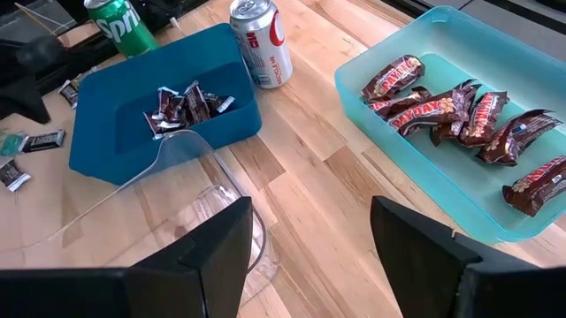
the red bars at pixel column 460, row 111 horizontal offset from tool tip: 174 mm right
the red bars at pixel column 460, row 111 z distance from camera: 310 mm
